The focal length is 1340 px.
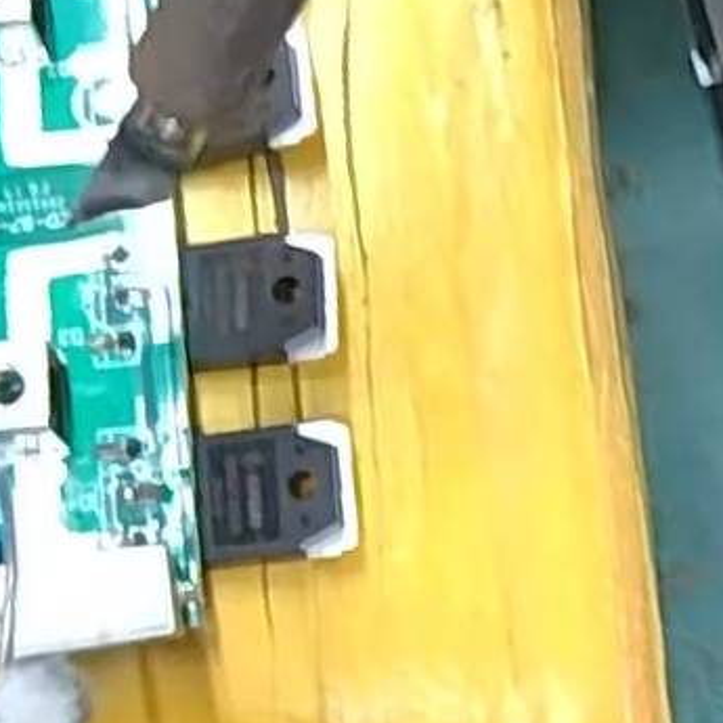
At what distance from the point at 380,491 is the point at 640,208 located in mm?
56

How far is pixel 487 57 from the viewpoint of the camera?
174mm

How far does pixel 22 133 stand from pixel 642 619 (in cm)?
9.4

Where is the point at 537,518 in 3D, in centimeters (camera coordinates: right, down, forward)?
(2.0, 1.8, 15.9)

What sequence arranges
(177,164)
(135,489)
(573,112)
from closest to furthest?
1. (177,164)
2. (135,489)
3. (573,112)

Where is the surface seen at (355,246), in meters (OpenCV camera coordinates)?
(-0.001, -0.014, 0.167)

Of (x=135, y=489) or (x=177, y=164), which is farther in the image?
(x=135, y=489)

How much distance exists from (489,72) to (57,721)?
0.355 feet

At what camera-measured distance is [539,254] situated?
0.167 metres

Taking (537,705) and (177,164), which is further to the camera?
(537,705)

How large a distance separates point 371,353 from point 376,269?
11 millimetres

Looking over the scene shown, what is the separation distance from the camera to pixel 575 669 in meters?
0.155

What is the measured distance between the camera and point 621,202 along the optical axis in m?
0.184

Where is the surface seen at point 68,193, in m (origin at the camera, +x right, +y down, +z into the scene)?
(-0.036, -0.021, 0.163)

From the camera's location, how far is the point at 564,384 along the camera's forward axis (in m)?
0.163

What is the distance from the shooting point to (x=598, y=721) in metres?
0.154

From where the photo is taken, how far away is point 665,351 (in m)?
0.178

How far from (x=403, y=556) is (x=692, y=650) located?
0.131 feet

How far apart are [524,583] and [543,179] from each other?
0.050 metres

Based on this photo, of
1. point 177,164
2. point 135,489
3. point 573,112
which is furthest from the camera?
point 573,112

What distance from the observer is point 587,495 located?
6.28 inches

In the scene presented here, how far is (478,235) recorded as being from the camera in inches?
6.61
